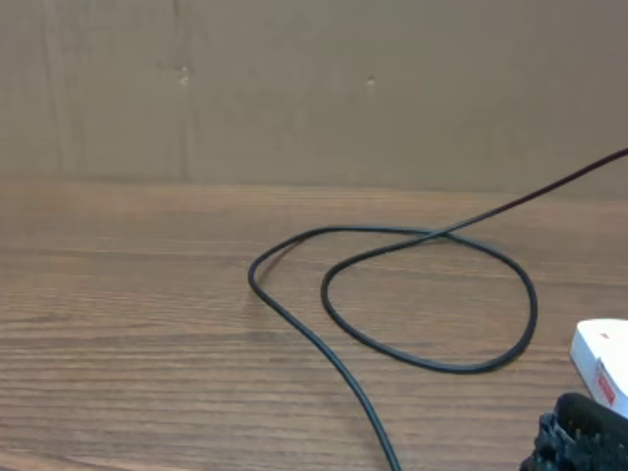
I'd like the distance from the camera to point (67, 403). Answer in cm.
about 34.4 centimeters

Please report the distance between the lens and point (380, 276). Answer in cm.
about 47.6 centimeters

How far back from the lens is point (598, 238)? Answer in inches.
about 21.2 inches

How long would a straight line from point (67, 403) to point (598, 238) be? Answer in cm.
about 45.3 centimeters

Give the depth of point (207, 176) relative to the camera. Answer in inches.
about 25.0 inches

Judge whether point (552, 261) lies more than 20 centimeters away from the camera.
yes

